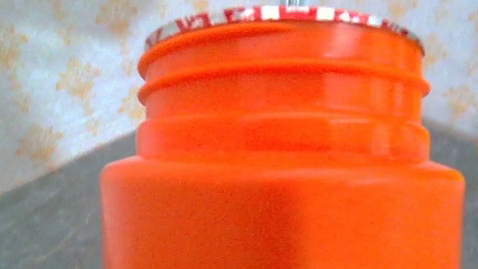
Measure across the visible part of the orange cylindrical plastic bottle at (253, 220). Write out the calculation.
Real size ≈ 5.3 cm
Edges: (103, 220), (461, 220)
Size in pixels = 461 - 103 = 358 px
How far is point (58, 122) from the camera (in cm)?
49.8
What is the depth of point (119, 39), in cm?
51.9
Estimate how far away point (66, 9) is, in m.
0.452
